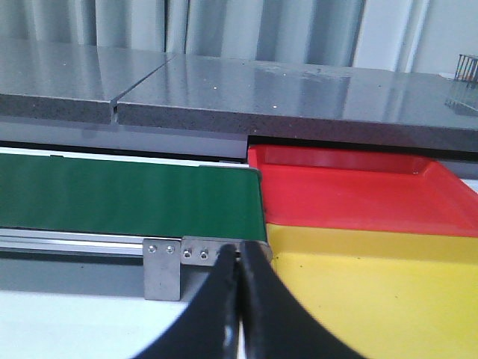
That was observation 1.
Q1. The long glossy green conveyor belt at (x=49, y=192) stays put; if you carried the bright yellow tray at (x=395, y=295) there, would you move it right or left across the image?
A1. left

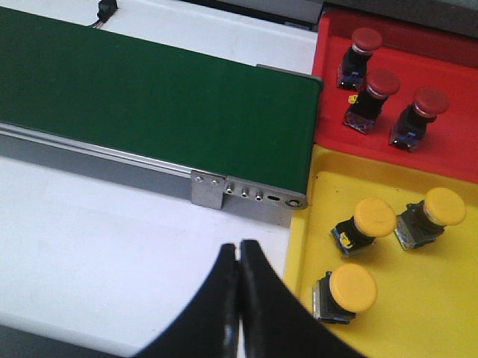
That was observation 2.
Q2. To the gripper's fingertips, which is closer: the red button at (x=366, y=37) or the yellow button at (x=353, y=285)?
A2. yellow button

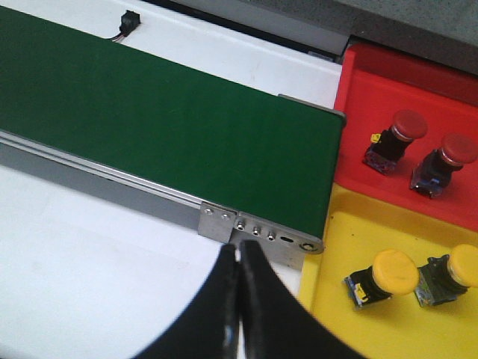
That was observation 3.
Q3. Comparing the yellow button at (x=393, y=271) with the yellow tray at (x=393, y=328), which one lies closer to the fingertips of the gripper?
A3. yellow button

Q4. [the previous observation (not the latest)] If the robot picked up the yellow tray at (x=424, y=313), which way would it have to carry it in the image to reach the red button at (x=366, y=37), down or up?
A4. up

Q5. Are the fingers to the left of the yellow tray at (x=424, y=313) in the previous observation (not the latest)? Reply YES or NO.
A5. YES

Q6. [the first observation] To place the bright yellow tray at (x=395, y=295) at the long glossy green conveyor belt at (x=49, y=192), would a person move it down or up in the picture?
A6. up

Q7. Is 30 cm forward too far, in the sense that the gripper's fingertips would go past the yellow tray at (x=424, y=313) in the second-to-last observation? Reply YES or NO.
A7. YES

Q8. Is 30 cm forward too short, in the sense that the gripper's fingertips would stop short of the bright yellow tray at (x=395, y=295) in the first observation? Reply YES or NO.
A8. NO

